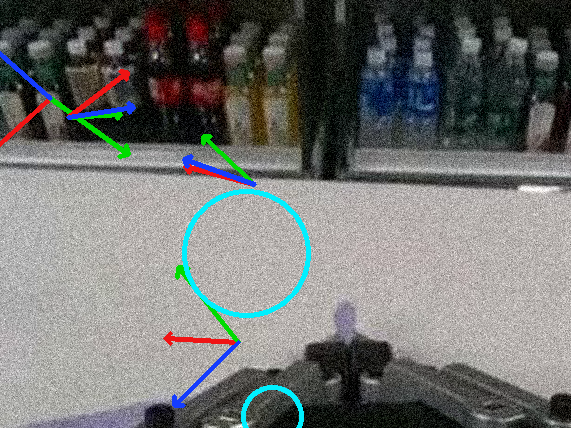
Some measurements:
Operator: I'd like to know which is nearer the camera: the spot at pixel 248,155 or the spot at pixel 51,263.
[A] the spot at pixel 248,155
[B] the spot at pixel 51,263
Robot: B
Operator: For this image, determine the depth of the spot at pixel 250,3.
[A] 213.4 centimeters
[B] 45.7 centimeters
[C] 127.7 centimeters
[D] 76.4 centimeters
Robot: C
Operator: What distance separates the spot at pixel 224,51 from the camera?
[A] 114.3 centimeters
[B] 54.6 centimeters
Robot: A
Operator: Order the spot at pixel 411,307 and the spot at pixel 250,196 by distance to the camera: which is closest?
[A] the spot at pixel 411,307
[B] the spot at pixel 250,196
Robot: A
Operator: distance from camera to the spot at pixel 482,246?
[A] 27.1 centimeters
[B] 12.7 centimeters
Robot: A
